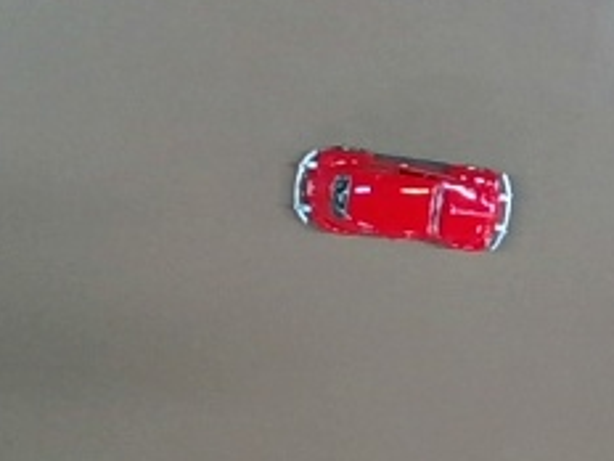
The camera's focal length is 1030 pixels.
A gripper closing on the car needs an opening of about 0.042 meters.
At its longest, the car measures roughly 0.118 meters.
